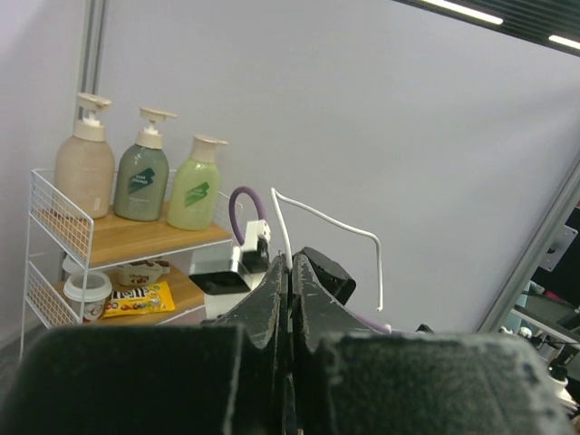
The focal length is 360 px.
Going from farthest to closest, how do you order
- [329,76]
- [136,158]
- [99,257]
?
1. [329,76]
2. [136,158]
3. [99,257]

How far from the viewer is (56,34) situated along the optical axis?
69.2 cm

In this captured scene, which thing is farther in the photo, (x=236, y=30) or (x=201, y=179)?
(x=236, y=30)

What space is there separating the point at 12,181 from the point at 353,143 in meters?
0.697

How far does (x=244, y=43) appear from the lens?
2.315ft

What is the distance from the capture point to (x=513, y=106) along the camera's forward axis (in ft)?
2.133

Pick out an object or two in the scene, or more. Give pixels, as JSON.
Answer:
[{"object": "thin white cable", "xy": [379, 272]}]

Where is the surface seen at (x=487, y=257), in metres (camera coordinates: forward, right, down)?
(0.734, 0.398, 0.082)

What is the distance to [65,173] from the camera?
1.860ft

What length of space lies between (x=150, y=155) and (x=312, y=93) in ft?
1.082

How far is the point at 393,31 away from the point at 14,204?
2.743ft

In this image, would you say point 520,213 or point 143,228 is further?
point 520,213

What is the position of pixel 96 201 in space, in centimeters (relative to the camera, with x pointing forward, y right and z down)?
(60.6, -34.2, -2.9)

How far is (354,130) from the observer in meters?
0.711

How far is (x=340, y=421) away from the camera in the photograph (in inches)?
1.15

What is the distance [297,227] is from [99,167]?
1.312ft

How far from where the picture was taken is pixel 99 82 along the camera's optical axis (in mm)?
783

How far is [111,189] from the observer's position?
633 millimetres
